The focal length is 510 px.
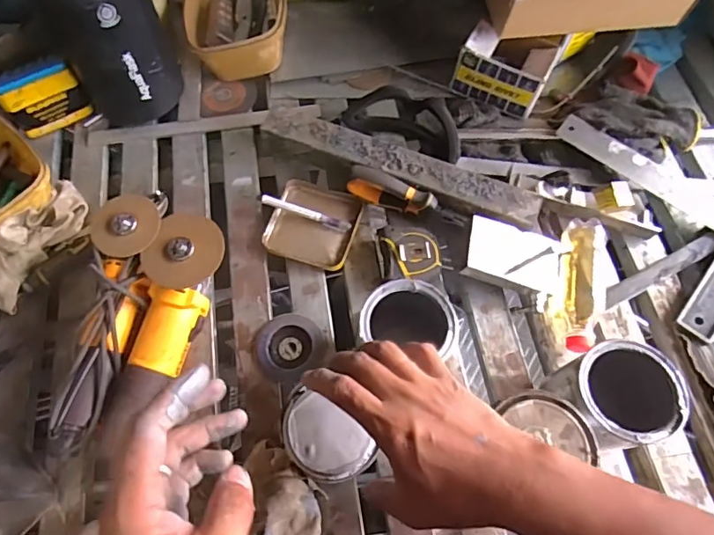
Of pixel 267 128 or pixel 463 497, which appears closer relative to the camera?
pixel 463 497

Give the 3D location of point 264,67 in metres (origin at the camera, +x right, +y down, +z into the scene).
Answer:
(-0.145, -0.311, 0.777)

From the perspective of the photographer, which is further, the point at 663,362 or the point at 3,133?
the point at 3,133

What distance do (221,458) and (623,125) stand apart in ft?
2.27

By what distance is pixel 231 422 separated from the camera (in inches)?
13.88

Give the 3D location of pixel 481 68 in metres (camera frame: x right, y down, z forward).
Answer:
(0.176, -0.286, 0.746)

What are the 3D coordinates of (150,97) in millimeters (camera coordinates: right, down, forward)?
(-298, -246, 709)

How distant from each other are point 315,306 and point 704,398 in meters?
0.47

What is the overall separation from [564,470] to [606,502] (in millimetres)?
28

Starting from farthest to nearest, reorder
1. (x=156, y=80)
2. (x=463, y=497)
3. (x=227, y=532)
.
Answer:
(x=156, y=80) → (x=463, y=497) → (x=227, y=532)

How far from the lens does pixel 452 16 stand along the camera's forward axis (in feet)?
2.90

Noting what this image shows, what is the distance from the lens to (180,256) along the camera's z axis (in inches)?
22.63

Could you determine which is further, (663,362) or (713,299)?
(713,299)

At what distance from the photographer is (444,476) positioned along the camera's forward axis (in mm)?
355

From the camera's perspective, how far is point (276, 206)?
68.9 centimetres

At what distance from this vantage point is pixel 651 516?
1.050ft

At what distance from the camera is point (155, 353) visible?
559mm

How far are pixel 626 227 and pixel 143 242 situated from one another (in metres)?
0.62

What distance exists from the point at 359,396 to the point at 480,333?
0.31 meters

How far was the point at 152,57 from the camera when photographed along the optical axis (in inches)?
26.31

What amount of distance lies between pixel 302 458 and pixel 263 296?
247mm

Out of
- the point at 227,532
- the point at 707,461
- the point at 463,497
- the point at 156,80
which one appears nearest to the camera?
the point at 227,532

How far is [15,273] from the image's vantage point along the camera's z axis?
2.027ft
